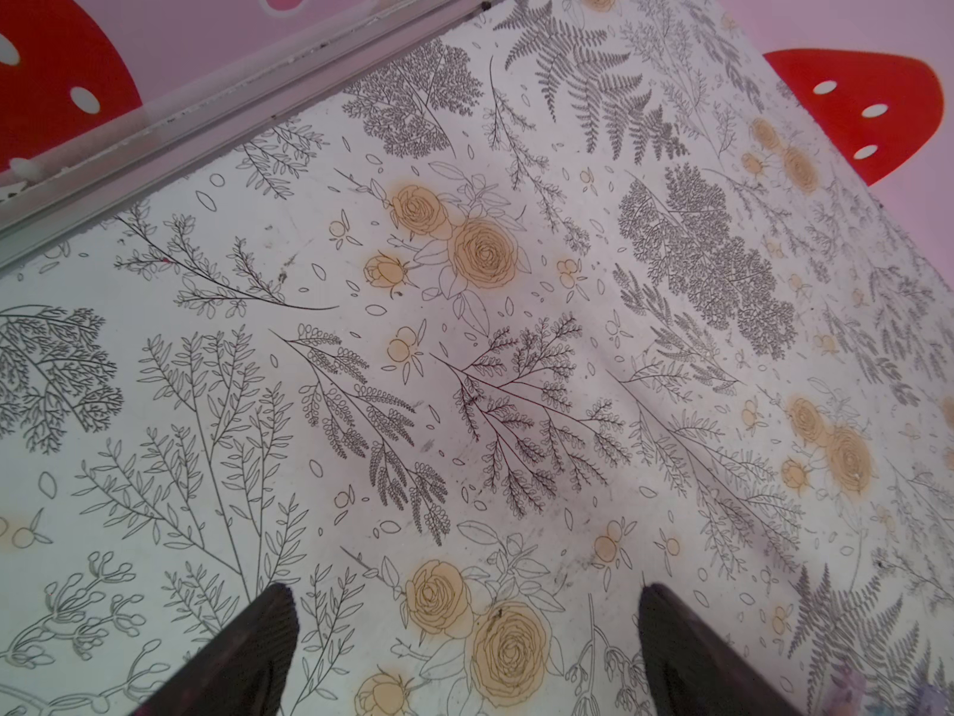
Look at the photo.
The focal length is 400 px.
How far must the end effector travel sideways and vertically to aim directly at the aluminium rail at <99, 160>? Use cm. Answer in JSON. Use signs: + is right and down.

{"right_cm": -19.4, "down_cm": -8.6}

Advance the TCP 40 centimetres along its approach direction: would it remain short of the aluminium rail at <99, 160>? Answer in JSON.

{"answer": false}

